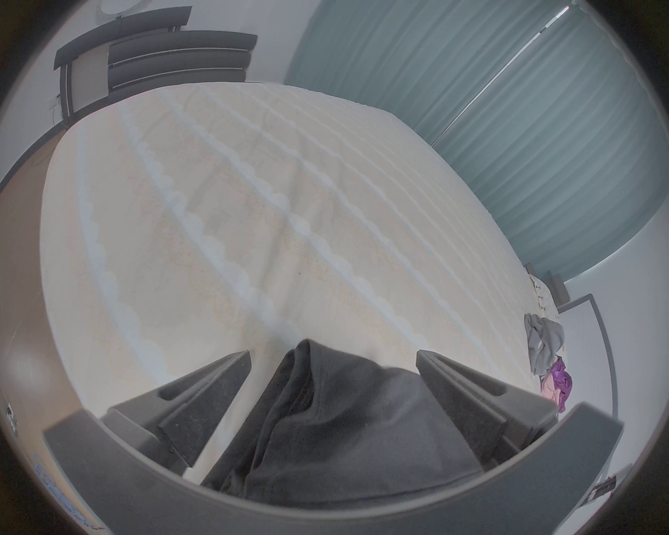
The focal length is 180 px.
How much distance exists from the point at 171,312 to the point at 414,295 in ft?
0.74

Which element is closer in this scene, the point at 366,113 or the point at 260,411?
the point at 260,411

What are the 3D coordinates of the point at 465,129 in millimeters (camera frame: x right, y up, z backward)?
(959, 1015, -922)

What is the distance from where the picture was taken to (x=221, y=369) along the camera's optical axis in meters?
0.07

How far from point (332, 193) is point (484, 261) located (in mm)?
428

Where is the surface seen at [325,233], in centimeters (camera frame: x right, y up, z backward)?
(-0.8, 3.4, -17.6)

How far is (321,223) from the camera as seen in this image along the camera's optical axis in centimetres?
18.0

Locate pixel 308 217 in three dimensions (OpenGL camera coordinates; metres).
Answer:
(-0.025, 0.050, -0.175)

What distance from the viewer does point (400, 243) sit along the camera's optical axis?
228mm

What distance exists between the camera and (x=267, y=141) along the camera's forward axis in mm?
204

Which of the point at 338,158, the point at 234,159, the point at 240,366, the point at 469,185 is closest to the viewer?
the point at 240,366

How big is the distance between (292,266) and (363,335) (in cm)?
8.3

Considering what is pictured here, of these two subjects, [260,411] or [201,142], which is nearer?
[260,411]

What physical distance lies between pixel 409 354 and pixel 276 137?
318 mm

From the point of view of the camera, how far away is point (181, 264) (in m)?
0.10

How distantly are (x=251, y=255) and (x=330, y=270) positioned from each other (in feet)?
0.22

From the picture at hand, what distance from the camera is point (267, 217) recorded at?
15.4 cm

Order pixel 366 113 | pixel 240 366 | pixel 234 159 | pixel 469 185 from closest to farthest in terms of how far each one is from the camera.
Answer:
pixel 240 366 < pixel 234 159 < pixel 366 113 < pixel 469 185

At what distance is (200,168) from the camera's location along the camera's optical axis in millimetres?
141

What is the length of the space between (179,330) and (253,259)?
7.2 centimetres

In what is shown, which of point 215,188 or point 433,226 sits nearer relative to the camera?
point 215,188

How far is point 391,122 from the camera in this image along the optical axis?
69.0 cm

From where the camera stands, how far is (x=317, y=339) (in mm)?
128
